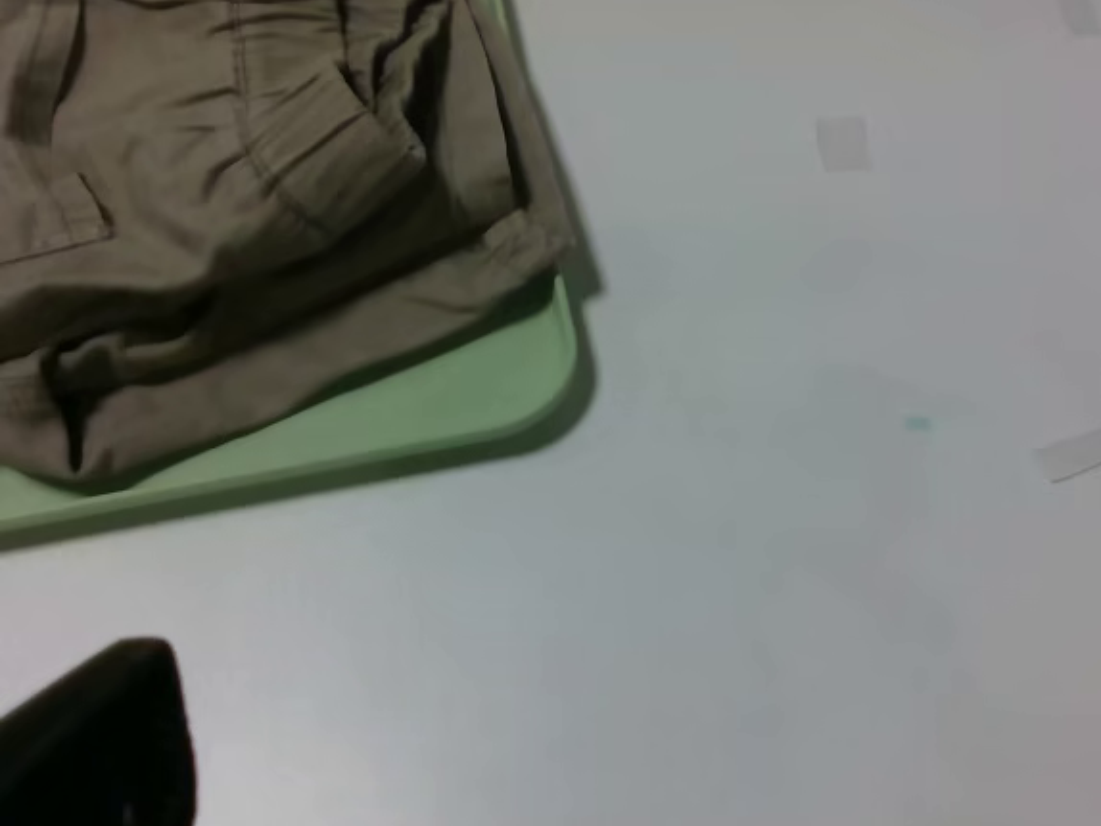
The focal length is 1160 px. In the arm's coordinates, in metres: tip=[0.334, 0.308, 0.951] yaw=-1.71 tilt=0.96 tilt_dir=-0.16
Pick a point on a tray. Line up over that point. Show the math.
Tray: pixel (444, 409)
Going straight down, the gripper lands: below the picture
Gap right in the picture: about -0.059 m
Gap up in the picture: about 0.182 m
Picture right, in the arm's axes = (cos(yaw), sin(yaw)) = (cos(-1.71), sin(-1.71)) = (-0.139, -0.990)
Picture up, in the arm's axes = (-sin(yaw), cos(yaw)) = (0.990, -0.139)
Move = gap right * picture right + gap up * picture up = -0.059 * (-0.139, -0.990) + 0.182 * (0.990, -0.139) = (0.188, 0.033) m
Goal = tip + move = (0.334, 0.308) + (0.188, 0.033) = (0.522, 0.341) m
Length of the move = sqrt(0.188^2 + 0.033^2) = 0.191 m
Lined up before moving (within 0.02 m)? 0.191 >= 0.02, so no
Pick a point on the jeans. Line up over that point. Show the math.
Jeans: pixel (233, 209)
Going straight down, the gripper lands: below the picture
Gap right in the picture: about -0.129 m
Gap up in the picture: about 0.233 m
Picture right, in the arm's axes = (cos(yaw), sin(yaw)) = (cos(-1.71), sin(-1.71)) = (-0.139, -0.990)
Picture up, in the arm's axes = (-sin(yaw), cos(yaw)) = (0.990, -0.139)
Move = gap right * picture right + gap up * picture up = -0.129 * (-0.139, -0.990) + 0.233 * (0.990, -0.139) = (0.249, 0.095) m
Goal = tip + move = (0.334, 0.308) + (0.249, 0.095) = (0.583, 0.403) m
Length of the move = sqrt(0.249^2 + 0.095^2) = 0.267 m
Lined up before moving (within 0.02 m)? 0.267 >= 0.02, so no
